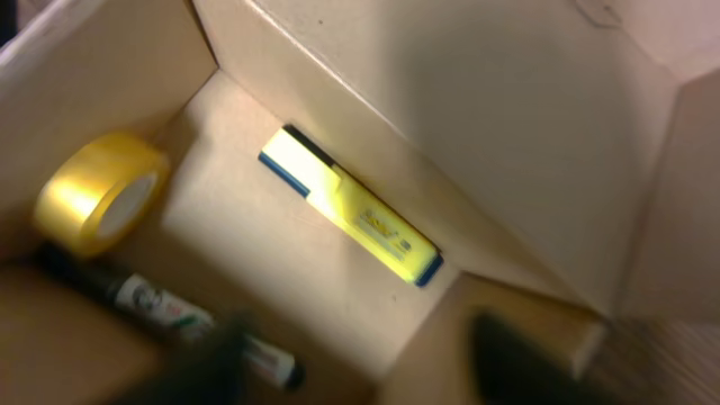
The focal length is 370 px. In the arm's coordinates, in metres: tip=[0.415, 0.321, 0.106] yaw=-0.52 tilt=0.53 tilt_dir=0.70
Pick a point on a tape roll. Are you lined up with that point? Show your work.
Tape roll: pixel (101, 190)
Spot straight below the gripper: (317, 276)
Error right in the picture ≈ -0.088 m
Error up in the picture ≈ 0.042 m
Picture right, in the arm's axes = (cos(yaw), sin(yaw)) = (cos(-0.52), sin(-0.52)) = (0.868, -0.497)
Picture up, in the arm's axes = (-sin(yaw), cos(yaw)) = (0.497, 0.868)
Move = error right × picture right + error up × picture up = -0.088 × (0.868, -0.497) + 0.042 × (0.497, 0.868) = (-0.056, 0.080) m
Target = tip + move = (0.415, 0.321) + (-0.056, 0.080) = (0.359, 0.401) m
Distance to move = √((-0.056)² + 0.080²) = 0.098 m
Lined up (within 0.02 m)? 0.098 ≥ 0.02, so no
